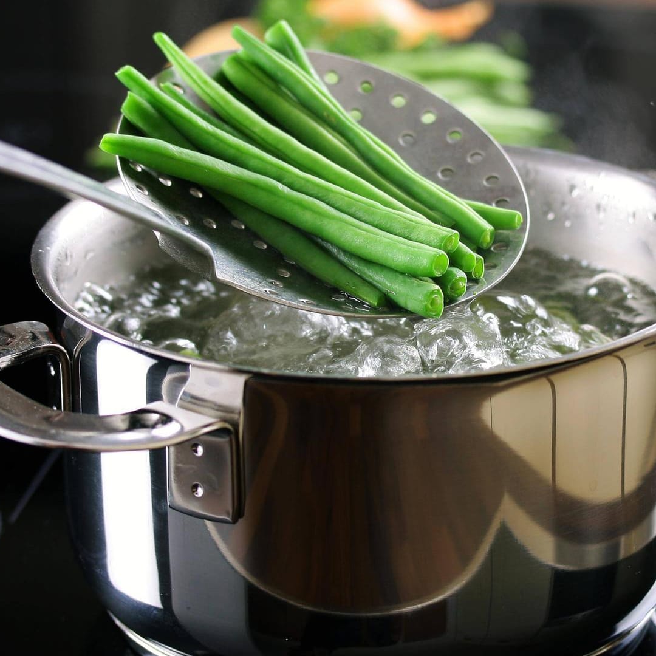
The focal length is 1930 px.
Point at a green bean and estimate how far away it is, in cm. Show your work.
Location: (280, 205)
Edge pixels: (107, 134), (443, 269)
Size in the image = sqrt((443 - 107)^2 + (269 - 134)^2) = 362 px
Actual size ≈ 10.2 cm
Distance from the camera = focal length * actual size / size in the image = 1930 * 10.2 / 362 = 54.4 cm
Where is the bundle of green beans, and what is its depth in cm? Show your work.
Location: (307, 175)
Edge pixels: (125, 67), (478, 277)
Size in the image = sqrt((478 - 125)^2 + (277 - 67)^2) = 411 px
Actual size ≈ 11.9 cm
Distance from the camera = focal length * actual size / size in the image = 1930 * 11.9 / 411 = 55.9 cm
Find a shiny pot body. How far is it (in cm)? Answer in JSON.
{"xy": [405, 508], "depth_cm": 47.7}
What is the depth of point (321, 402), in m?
0.46
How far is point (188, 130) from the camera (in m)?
0.56
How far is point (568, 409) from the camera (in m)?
0.48
